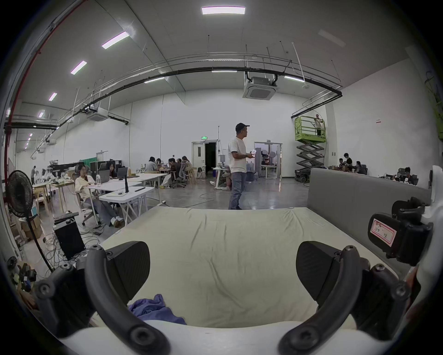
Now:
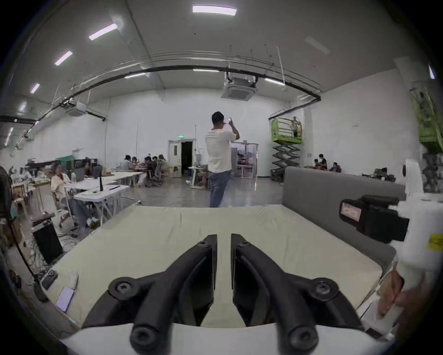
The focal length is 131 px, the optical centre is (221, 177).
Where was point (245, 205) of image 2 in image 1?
[269, 207]
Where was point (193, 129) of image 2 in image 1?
[215, 130]
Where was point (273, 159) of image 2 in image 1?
[297, 159]
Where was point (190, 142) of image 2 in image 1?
[214, 143]
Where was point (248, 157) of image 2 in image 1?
[272, 157]
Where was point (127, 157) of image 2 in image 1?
[152, 158]
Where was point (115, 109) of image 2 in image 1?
[137, 113]
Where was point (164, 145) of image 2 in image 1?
[188, 146]
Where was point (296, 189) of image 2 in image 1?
[322, 192]
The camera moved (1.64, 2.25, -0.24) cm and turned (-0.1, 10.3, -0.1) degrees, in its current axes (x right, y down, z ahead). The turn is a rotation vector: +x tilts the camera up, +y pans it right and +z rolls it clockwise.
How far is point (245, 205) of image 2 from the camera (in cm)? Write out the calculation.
Match in image 1: (269, 207)
Lens distortion: small
Without the rotation = (269, 207) rotated by (0.1, -10.3, 0.1) degrees = (244, 205)
Parallax in x = 244 - 245 = -1 px, too small to triangulate
Depth by eye ≈ 305.3 cm
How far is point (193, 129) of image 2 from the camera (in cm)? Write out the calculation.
Match in image 1: (215, 130)
Lens distortion: small
Without the rotation = (215, 130) rotated by (0.1, -10.3, 0.1) degrees = (191, 129)
Parallax in x = 191 - 193 = -2 px, too small to triangulate
Depth by eye ≈ 681.0 cm
